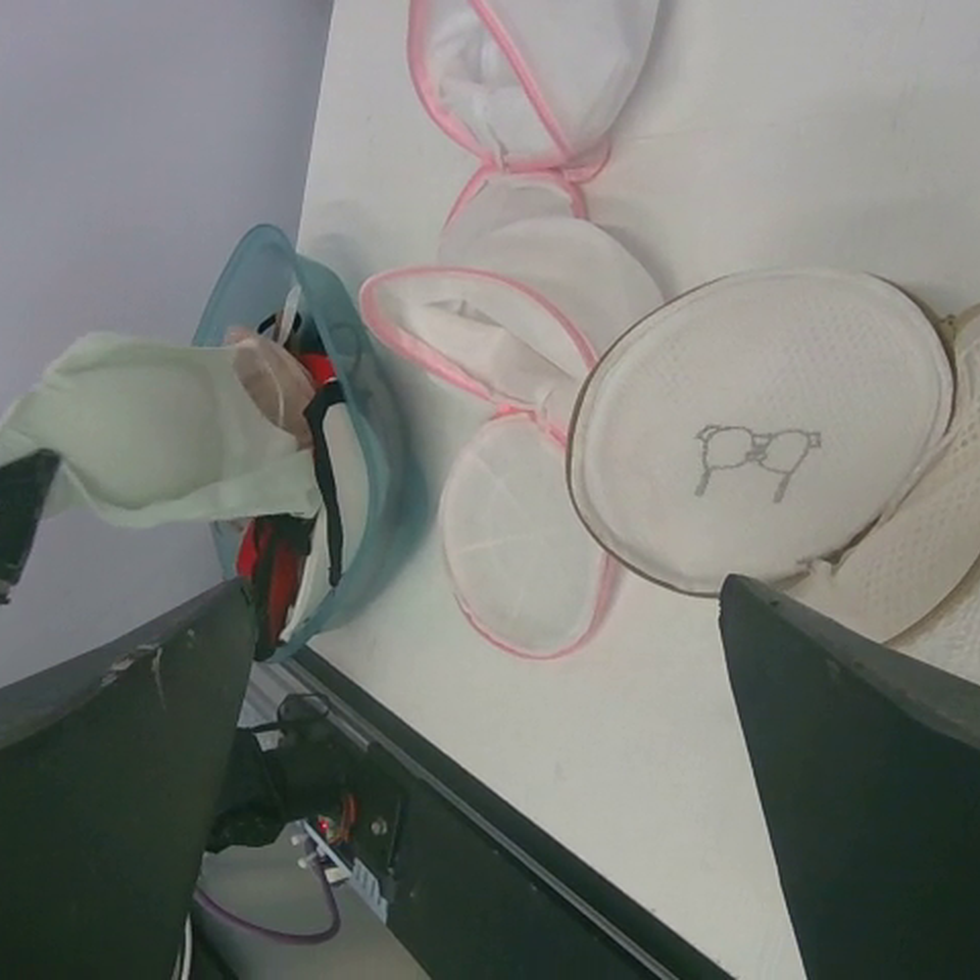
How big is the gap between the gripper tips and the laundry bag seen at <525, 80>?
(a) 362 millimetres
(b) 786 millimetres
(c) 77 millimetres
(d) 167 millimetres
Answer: a
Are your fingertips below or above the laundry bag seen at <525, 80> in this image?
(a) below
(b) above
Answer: a
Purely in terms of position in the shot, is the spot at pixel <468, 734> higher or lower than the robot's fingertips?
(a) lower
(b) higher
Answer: a
